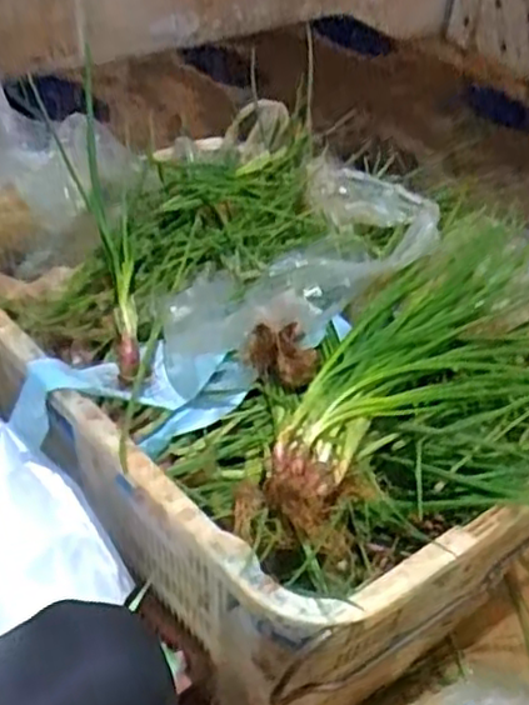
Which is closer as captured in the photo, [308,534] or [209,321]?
[308,534]

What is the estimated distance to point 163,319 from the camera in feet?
2.558

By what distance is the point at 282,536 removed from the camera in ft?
2.121

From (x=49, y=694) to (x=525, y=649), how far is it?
25.48 inches

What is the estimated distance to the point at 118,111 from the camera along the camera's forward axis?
1.586 meters

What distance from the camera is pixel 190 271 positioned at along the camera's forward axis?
31.91 inches

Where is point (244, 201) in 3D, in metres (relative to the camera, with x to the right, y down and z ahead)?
(-0.021, -0.151, 0.880)

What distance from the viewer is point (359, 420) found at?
26.39 inches

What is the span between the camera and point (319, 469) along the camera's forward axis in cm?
63.2

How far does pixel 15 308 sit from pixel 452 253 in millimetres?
466

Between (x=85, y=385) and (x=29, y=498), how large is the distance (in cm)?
14.5

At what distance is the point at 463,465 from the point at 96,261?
430 millimetres

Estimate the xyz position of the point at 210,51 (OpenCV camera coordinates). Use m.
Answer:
(-0.117, -0.643, 1.912)

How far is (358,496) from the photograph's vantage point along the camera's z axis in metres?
0.677

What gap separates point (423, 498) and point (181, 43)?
4.680 feet

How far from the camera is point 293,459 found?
2.104 ft

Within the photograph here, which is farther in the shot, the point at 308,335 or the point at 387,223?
the point at 387,223

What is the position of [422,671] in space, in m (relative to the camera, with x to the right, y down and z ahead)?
(0.182, 0.367, 0.881)

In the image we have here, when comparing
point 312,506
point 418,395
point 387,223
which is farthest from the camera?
point 387,223

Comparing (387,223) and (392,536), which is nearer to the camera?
(392,536)

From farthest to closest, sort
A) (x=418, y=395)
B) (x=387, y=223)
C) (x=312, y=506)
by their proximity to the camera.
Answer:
1. (x=387, y=223)
2. (x=418, y=395)
3. (x=312, y=506)

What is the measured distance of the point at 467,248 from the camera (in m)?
0.830

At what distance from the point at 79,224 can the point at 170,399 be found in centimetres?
26.9
